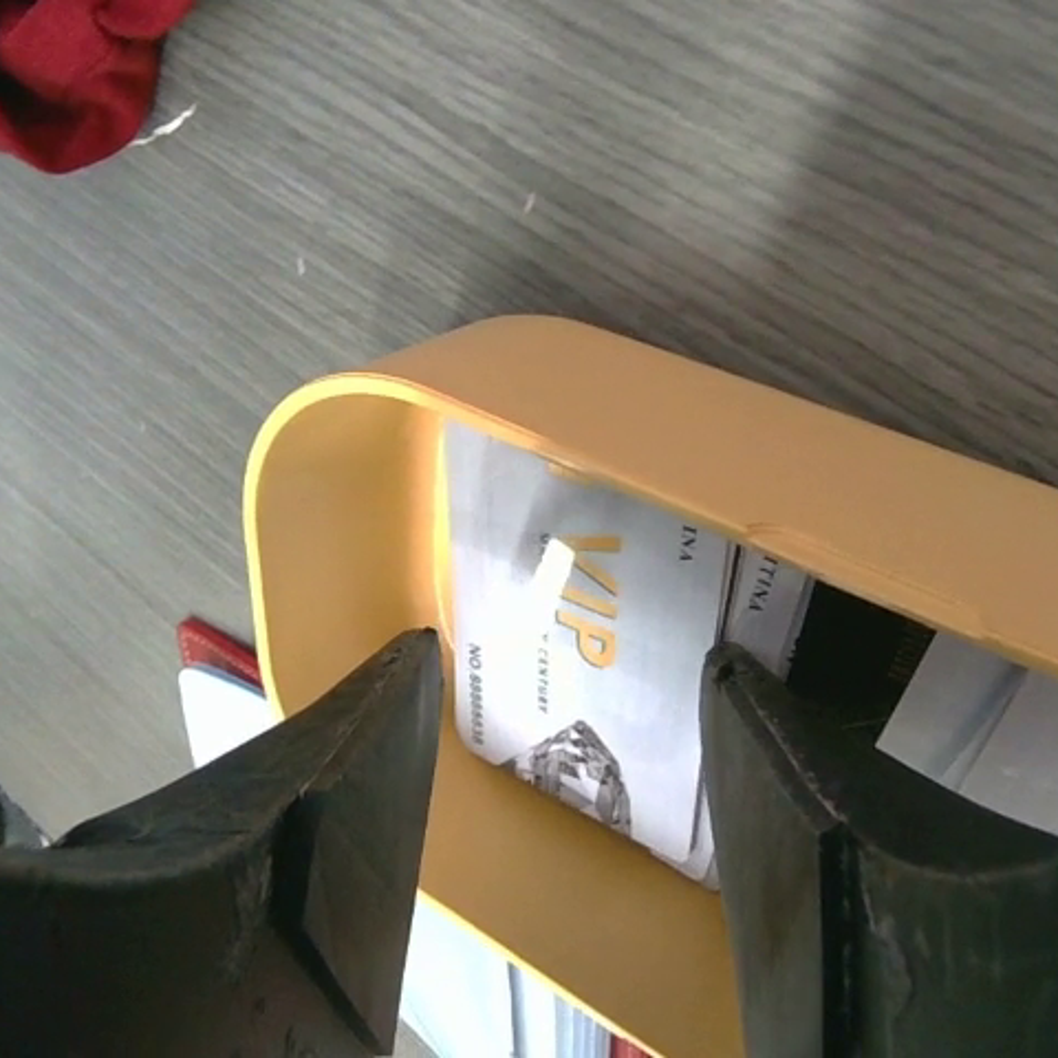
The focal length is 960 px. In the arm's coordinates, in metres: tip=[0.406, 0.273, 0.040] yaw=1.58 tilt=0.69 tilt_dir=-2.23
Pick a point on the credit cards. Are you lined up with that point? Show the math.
Credit cards: pixel (589, 662)
Going straight down, the gripper lands at: (600, 627)
Gap right in the picture: about -0.003 m
Gap up in the picture: about -0.008 m
Picture right, in the arm's axes = (cos(yaw), sin(yaw)) = (cos(1.58), sin(1.58)) = (-0.009, 1.000)
Picture up, in the arm's axes = (-sin(yaw), cos(yaw)) = (-1.000, -0.009)
Move = gap right * picture right + gap up * picture up = -0.003 * (-0.009, 1.000) + (-0.008) * (-1.000, -0.009) = (0.008, -0.003) m
Target = tip + move = (0.406, 0.273) + (0.008, -0.003) = (0.414, 0.270) m
Length of the move = sqrt(0.008^2 + (-0.003)^2) = 0.009 m
Lined up (within 0.02 m)? 0.009 < 0.02, so yes
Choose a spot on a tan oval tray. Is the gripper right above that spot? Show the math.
Tan oval tray: pixel (810, 508)
Going straight down, the gripper lands at: (600, 627)
Gap right in the picture: about 0.039 m
Gap up in the picture: about 0.041 m
Picture right, in the arm's axes = (cos(yaw), sin(yaw)) = (cos(1.58), sin(1.58)) = (-0.009, 1.000)
Picture up, in the arm's axes = (-sin(yaw), cos(yaw)) = (-1.000, -0.009)
Move = gap right * picture right + gap up * picture up = 0.039 * (-0.009, 1.000) + 0.041 * (-1.000, -0.009) = (-0.041, 0.039) m
Target = tip + move = (0.406, 0.273) + (-0.041, 0.039) = (0.365, 0.312) m
Length of the move = sqrt((-0.041)^2 + 0.039^2) = 0.057 m
Lined up (within 0.02 m)? 0.057 >= 0.02, so no
